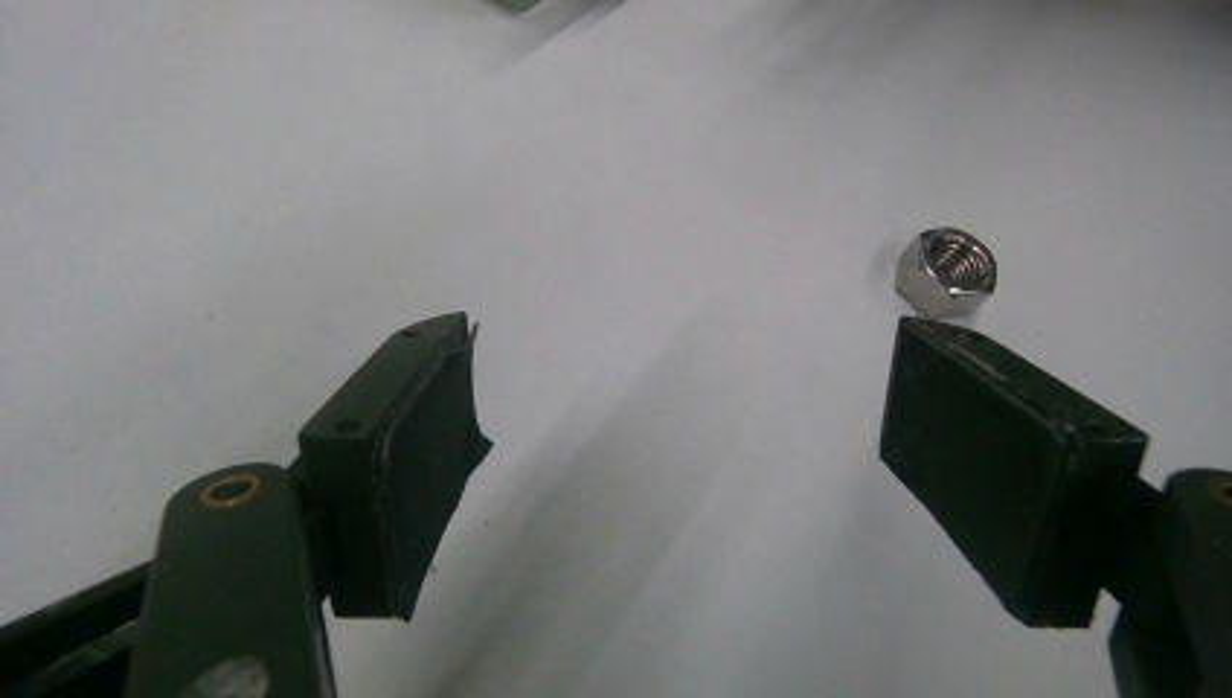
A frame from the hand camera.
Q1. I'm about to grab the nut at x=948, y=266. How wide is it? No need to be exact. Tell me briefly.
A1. The nut at x=948, y=266 has a width of 23 millimetres.

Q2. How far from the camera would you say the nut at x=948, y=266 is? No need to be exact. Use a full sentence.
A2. In this image, the depth of the nut at x=948, y=266 is roughly 160 millimetres.

